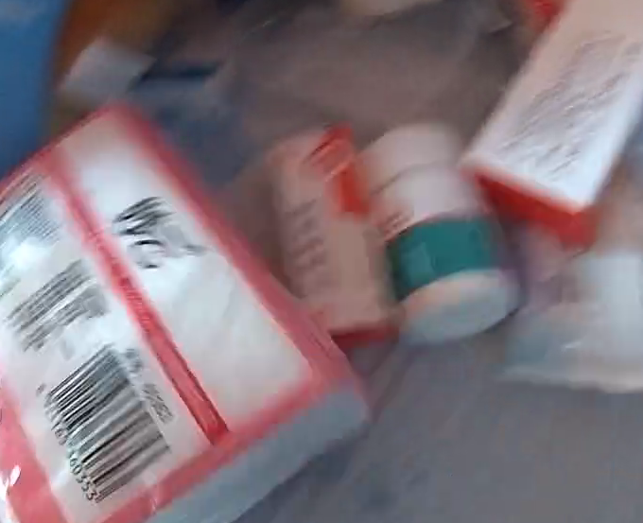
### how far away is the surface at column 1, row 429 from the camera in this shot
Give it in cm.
Roughly 10.9cm

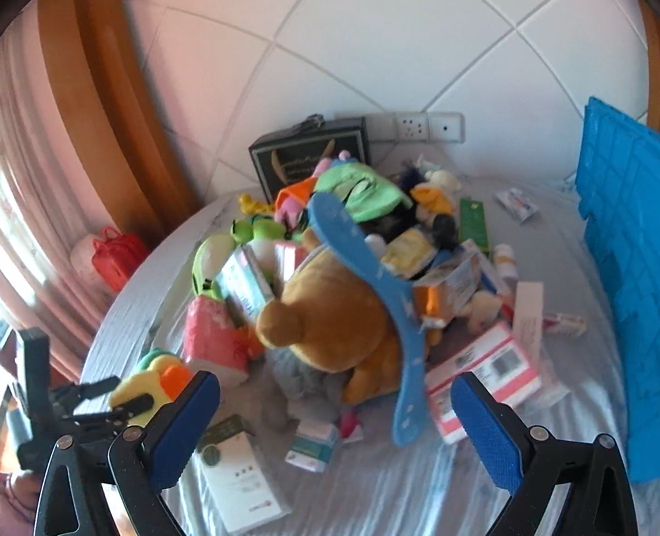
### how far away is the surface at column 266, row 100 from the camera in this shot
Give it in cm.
Roughly 65.3cm

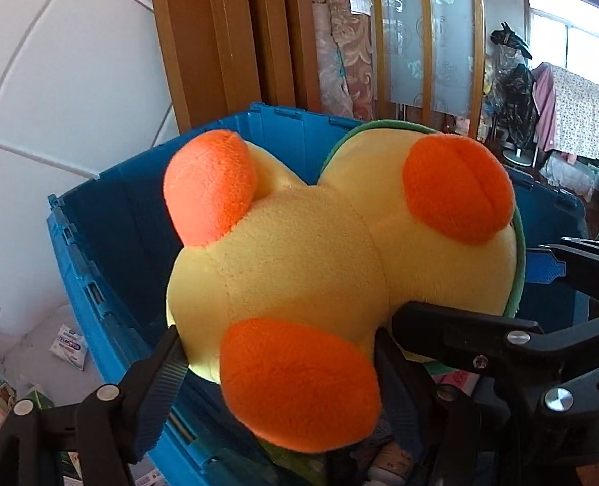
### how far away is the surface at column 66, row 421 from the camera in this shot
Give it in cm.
Roughly 5.6cm

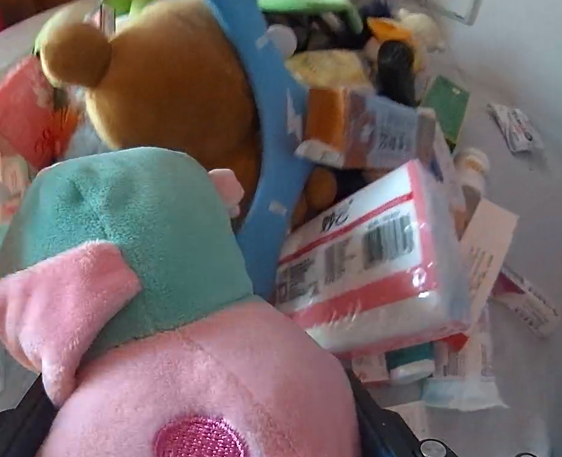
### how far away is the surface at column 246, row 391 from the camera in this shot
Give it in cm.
Roughly 7.6cm

